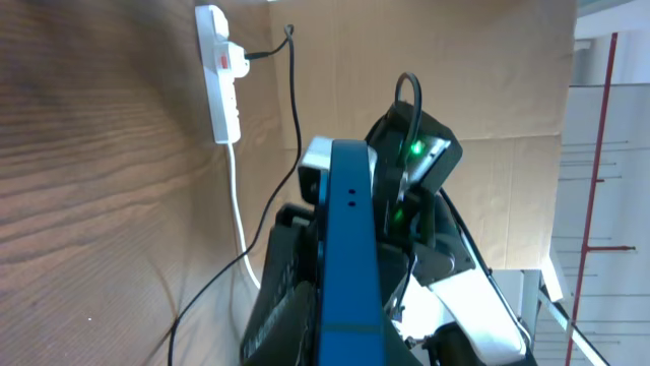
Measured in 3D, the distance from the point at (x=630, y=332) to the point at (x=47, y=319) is 4631 millimeters.
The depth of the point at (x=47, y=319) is 238 millimeters.
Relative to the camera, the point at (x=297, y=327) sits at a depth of 69 millimeters.
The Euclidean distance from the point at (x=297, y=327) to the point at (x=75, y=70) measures 311 millimeters.
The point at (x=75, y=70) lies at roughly 271 millimeters from the camera.
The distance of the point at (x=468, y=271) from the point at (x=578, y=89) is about 3270 millimeters.
